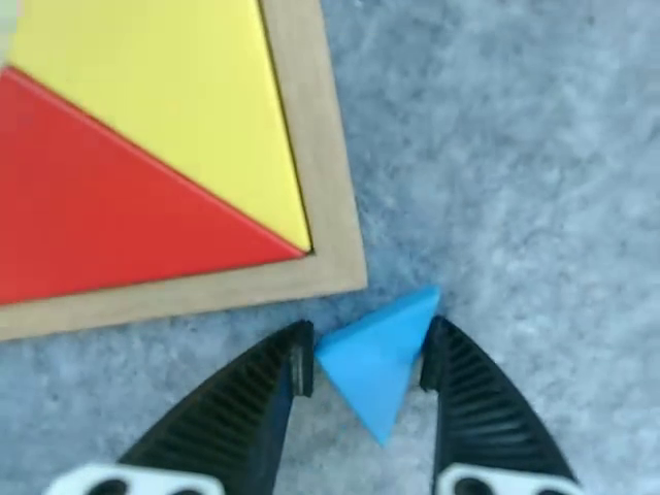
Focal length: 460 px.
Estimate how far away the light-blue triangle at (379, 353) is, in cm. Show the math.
Real size ≈ 2.2 cm
Edges: (327, 334), (411, 365)
Size in the image = √((411 − 327)² + (365 − 334)²) = 90 px
Depth = focal length × real size ÷ size in the image = 460 × 2.2 ÷ 90 = 11.2 cm
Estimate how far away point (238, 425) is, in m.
0.086
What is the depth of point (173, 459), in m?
0.078
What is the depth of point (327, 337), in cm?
11.5
